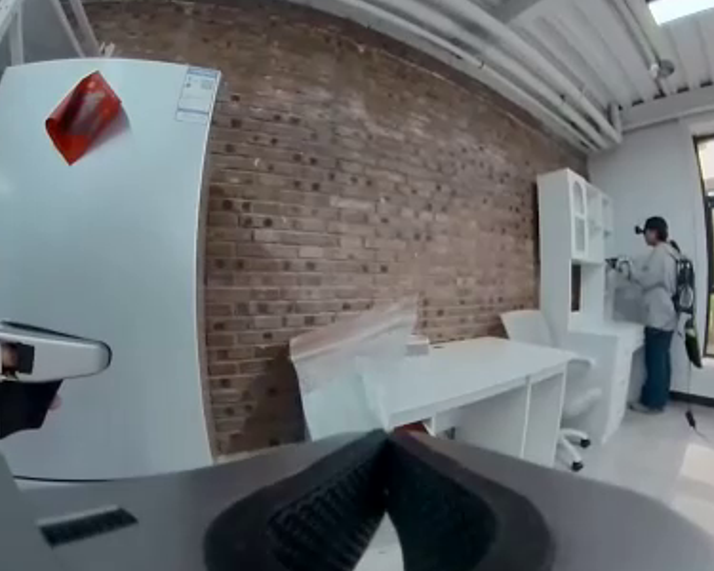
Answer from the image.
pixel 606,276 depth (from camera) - 203 centimeters
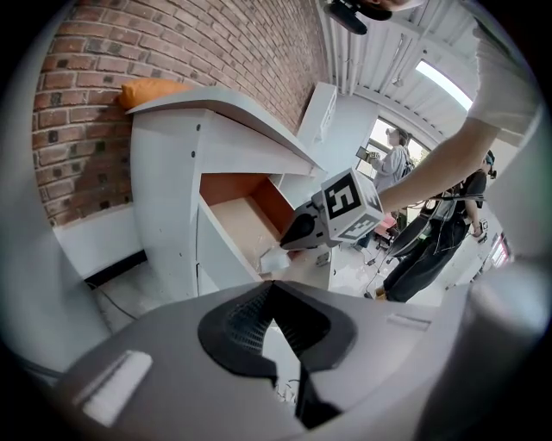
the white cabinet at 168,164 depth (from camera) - 17 centimeters
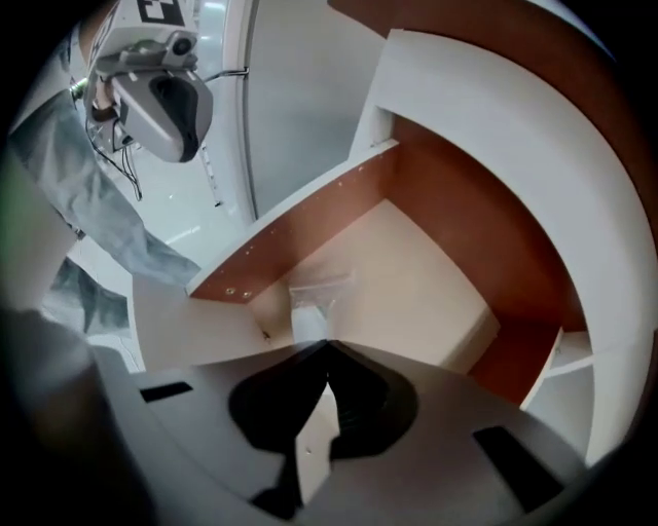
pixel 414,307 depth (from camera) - 18 centimeters
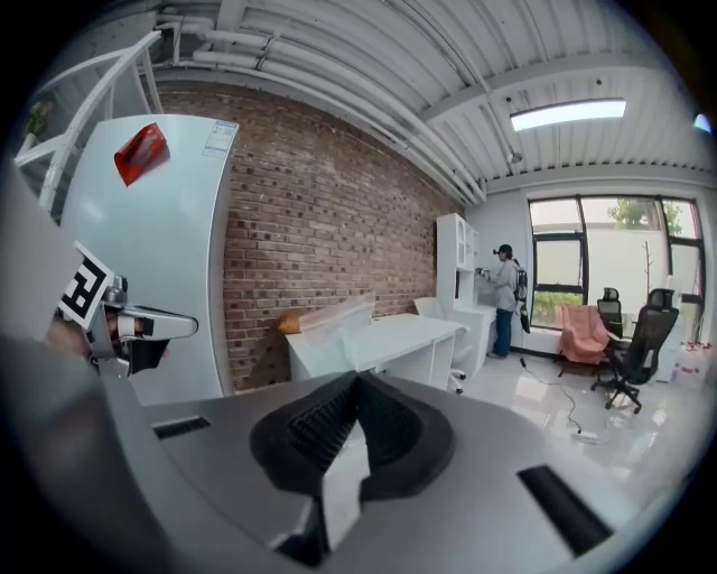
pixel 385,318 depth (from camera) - 144 centimeters
